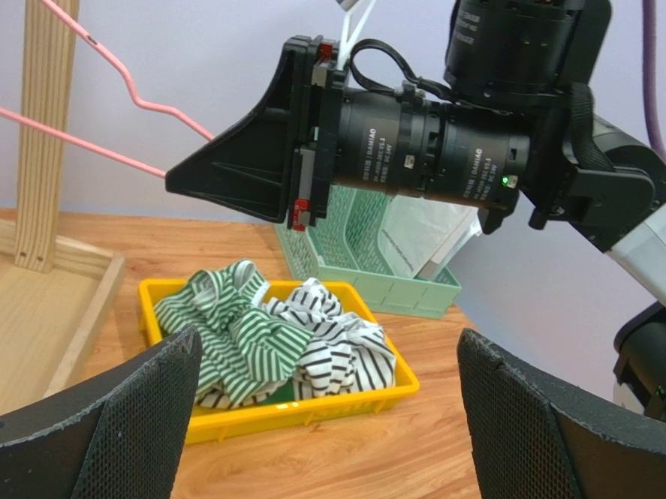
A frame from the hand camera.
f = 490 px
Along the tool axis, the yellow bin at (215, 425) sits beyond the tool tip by 14 centimeters.
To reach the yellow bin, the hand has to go left.
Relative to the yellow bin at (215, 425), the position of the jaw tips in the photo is higher.
